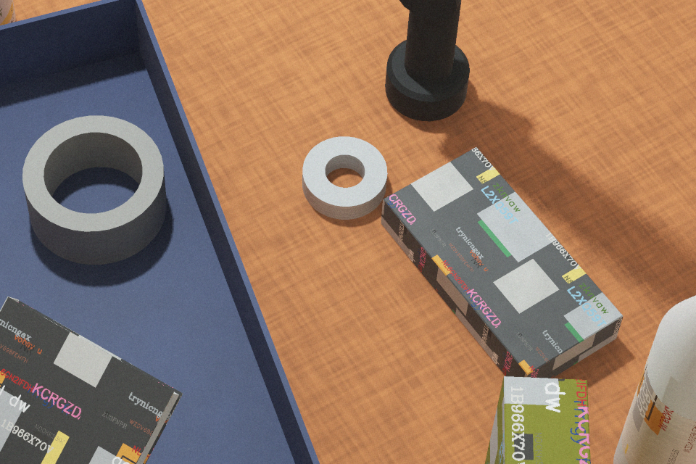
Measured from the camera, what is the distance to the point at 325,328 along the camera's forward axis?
1442 millimetres

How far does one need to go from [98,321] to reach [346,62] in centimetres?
31.8

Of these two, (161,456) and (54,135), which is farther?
(54,135)

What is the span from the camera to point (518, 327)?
1.406 m

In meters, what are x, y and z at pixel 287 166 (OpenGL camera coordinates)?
(-0.049, 0.053, -1.521)

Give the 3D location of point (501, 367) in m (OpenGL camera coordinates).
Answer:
(0.116, -0.102, -1.422)

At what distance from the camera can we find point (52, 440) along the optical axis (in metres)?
1.236

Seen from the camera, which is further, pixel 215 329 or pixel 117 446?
pixel 215 329

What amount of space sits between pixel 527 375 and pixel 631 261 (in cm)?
15.7

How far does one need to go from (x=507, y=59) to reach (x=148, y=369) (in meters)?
0.416

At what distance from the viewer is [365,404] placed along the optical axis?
4.618 ft

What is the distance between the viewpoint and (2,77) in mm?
1541

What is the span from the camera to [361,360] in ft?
4.684

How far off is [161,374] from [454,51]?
36.8 centimetres

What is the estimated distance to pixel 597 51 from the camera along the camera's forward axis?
62.80 inches

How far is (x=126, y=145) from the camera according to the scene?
1.472 m

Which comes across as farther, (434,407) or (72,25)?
(72,25)
